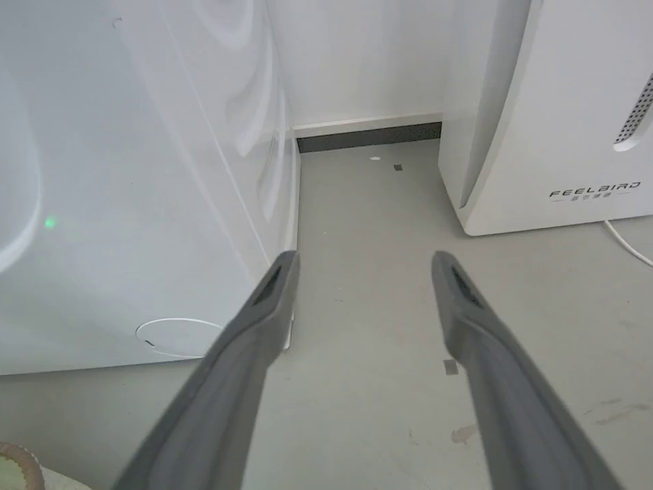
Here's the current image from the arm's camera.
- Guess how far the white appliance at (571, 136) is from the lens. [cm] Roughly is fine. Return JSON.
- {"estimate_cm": 40}
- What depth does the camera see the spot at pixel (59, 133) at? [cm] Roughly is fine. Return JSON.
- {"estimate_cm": 21}
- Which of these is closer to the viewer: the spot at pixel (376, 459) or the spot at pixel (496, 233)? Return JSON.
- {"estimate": "spot at pixel (376, 459)"}
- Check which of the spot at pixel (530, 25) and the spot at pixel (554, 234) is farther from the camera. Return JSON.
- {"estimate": "spot at pixel (554, 234)"}
